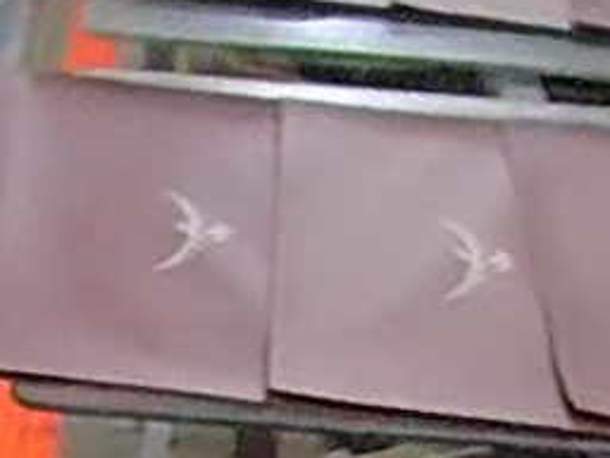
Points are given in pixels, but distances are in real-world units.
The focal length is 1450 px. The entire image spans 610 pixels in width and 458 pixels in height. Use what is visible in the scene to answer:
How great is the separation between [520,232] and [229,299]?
22.3cm

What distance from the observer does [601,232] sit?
41.65 inches

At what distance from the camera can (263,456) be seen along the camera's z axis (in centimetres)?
86.6

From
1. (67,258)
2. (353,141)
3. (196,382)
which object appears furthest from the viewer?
(353,141)

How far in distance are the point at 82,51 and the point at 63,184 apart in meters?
0.294

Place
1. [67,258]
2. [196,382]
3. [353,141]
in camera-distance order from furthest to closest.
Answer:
[353,141] > [67,258] > [196,382]

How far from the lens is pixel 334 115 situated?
1162mm

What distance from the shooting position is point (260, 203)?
1.045 meters

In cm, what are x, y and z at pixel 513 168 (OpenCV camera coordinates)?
(16.0, -4.7, 113.3)

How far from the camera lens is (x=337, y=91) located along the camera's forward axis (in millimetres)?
1181

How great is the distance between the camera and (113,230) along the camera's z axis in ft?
3.252

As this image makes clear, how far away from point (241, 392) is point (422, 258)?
0.206 meters

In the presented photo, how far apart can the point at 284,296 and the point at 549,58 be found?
0.440 m

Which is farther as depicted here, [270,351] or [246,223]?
[246,223]

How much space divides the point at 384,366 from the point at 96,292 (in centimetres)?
20.4

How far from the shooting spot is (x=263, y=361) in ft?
2.909

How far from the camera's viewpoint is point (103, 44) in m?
1.277

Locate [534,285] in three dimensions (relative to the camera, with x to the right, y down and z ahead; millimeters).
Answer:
(155, 38, 1001)

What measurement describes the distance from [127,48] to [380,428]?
538 mm

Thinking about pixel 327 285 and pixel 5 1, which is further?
pixel 5 1

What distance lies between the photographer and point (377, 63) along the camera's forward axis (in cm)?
123.5

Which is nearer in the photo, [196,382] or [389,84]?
[196,382]

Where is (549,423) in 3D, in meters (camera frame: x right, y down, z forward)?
(0.147, 0.117, 0.893)
